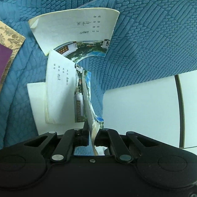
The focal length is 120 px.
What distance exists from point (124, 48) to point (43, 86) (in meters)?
0.247

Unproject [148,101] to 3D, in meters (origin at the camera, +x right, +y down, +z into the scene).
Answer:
(0.233, 0.016, 0.504)

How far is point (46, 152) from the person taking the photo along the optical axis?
0.067 metres

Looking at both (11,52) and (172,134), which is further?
(172,134)

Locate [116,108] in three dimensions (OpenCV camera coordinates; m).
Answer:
(0.092, 0.046, 0.564)

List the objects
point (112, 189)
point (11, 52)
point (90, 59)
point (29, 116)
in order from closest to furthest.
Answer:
point (112, 189), point (11, 52), point (29, 116), point (90, 59)

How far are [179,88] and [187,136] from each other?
0.741ft

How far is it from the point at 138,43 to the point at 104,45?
9.9 centimetres

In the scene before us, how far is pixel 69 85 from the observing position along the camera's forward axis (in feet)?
1.019

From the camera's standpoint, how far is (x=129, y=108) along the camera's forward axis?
0.538 meters

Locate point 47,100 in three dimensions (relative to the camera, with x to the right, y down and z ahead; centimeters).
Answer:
(-11.1, 0.5, 23.7)

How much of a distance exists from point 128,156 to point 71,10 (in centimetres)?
23.8

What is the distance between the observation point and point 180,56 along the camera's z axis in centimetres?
31.0

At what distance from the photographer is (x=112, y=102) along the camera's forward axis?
578mm

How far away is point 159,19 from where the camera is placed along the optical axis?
0.671 feet

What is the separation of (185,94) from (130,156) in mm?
534

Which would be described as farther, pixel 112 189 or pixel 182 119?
pixel 182 119

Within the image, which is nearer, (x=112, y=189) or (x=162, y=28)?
(x=112, y=189)

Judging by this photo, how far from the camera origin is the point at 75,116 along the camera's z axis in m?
0.320

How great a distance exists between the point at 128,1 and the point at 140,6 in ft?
0.103

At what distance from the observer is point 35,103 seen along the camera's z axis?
0.684ft

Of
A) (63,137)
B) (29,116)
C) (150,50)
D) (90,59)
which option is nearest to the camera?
(63,137)

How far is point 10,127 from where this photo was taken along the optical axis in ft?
0.498
